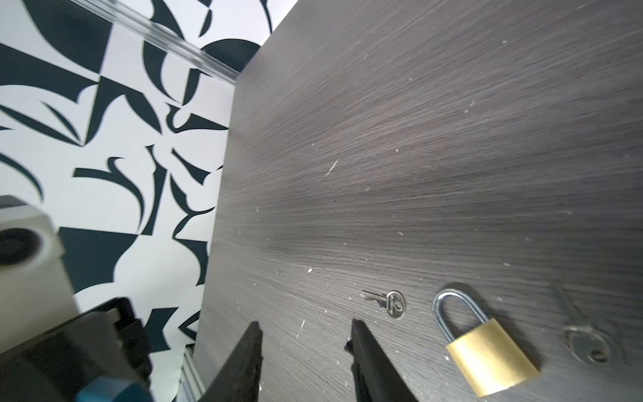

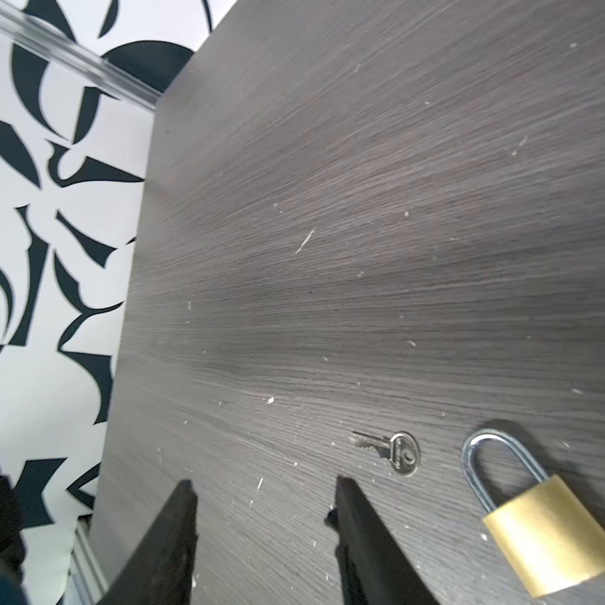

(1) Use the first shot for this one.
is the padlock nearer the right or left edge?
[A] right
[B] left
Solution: A
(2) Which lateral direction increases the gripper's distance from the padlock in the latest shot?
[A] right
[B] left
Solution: B
